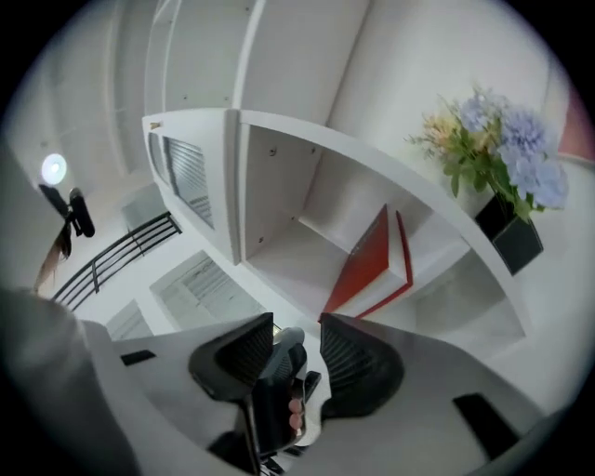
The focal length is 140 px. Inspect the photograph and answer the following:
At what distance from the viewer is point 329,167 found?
31.2 centimetres

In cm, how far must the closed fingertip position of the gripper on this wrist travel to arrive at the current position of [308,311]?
17.4

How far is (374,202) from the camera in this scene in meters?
0.299

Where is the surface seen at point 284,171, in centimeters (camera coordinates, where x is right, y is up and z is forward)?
(-2.4, 11.6, 22.2)

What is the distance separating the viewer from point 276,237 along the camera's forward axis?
356 millimetres

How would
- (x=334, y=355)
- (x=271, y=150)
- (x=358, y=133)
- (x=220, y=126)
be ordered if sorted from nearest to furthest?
1. (x=334, y=355)
2. (x=220, y=126)
3. (x=271, y=150)
4. (x=358, y=133)

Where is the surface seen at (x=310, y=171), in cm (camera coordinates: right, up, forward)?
(2.9, 15.7, 30.1)

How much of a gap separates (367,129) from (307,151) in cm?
13.2

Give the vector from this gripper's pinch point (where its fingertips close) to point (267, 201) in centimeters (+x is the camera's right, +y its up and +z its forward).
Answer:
(-4.6, 12.0, 12.7)

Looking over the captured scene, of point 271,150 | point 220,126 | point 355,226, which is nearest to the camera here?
point 220,126

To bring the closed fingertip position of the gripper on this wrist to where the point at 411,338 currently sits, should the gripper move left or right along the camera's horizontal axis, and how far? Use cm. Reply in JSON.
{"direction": "right", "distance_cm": 5.9}

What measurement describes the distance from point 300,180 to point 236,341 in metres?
0.294

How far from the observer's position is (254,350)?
0.262 feet

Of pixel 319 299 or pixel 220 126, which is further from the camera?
pixel 319 299

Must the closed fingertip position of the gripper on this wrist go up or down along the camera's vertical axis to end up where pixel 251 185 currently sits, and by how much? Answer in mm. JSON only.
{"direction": "up", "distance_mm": 128}

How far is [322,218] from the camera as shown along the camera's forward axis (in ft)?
1.325

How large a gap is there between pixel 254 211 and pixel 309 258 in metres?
0.182

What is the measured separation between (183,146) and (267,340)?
31.8cm

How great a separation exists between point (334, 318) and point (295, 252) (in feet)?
0.861

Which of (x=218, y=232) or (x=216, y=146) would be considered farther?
(x=218, y=232)

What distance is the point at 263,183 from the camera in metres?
0.199

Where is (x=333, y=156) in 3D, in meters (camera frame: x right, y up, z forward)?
(0.081, 0.194, 0.292)

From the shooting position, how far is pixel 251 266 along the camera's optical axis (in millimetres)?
292

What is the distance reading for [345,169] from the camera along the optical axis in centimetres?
29.6

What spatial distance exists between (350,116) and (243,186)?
0.256 meters

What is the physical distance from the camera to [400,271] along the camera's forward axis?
123 millimetres

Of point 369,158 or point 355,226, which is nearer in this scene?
point 369,158
